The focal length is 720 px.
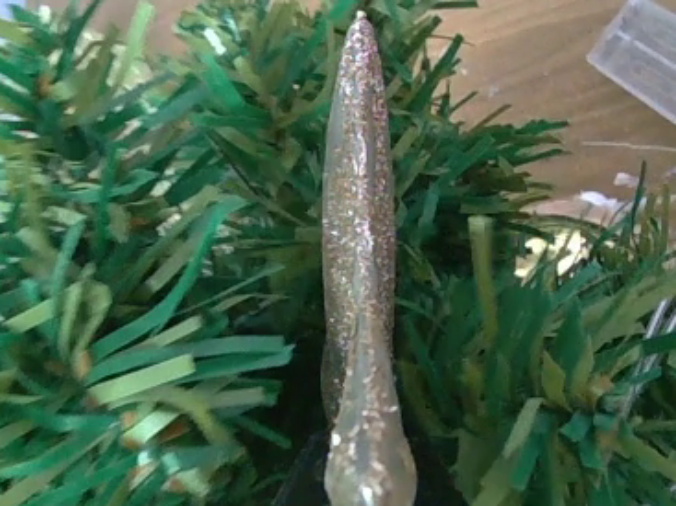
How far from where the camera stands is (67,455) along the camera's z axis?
7.8 centimetres

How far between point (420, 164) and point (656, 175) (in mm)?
201

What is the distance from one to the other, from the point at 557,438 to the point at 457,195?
1.71 inches

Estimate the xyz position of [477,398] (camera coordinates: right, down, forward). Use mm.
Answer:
(20, 20, 102)

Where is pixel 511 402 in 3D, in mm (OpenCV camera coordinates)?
(24, 21, 100)

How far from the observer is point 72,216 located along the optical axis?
0.274 ft

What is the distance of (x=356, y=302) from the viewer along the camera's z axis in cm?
8.4

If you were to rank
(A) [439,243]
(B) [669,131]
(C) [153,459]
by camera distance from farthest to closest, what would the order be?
(B) [669,131] → (A) [439,243] → (C) [153,459]

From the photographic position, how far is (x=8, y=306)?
0.266 feet

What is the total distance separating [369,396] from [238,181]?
3.6 cm

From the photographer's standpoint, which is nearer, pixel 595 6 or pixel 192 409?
pixel 192 409

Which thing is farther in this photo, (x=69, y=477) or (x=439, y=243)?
(x=439, y=243)

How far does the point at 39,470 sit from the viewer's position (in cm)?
7.8

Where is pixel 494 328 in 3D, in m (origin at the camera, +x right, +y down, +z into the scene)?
(0.023, 0.011, 0.105)

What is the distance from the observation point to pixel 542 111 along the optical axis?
1.052 feet

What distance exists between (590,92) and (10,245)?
274mm

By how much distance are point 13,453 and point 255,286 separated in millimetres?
33

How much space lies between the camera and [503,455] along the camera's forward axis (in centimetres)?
9.4

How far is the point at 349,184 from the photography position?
8.9cm

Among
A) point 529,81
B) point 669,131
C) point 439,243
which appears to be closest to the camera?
point 439,243

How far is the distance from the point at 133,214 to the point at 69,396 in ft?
0.072

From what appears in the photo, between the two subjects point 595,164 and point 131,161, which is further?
point 595,164

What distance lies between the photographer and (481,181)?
122mm
